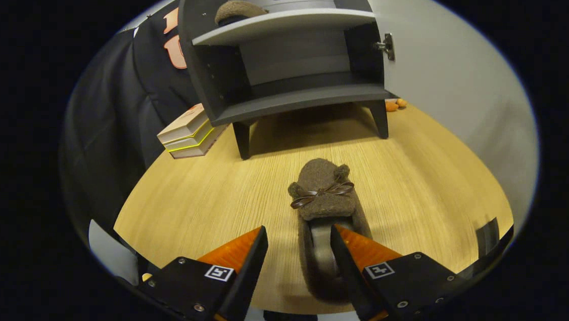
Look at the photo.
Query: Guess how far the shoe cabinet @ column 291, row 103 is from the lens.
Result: The depth is 24.7 centimeters.
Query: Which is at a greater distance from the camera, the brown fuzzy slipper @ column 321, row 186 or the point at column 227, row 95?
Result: The point at column 227, row 95, I'd say.
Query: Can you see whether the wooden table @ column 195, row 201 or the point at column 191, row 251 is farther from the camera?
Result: The wooden table @ column 195, row 201.
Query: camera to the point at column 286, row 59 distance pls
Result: The point at column 286, row 59 sits about 40.1 centimeters away.
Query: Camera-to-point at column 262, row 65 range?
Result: That's 41.5 centimeters.
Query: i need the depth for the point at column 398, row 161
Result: I'd estimate 24.5 centimeters.
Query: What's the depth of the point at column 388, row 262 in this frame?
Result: Somewhere near 6.1 centimeters.
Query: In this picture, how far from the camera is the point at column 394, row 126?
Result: Approximately 32.5 centimeters.
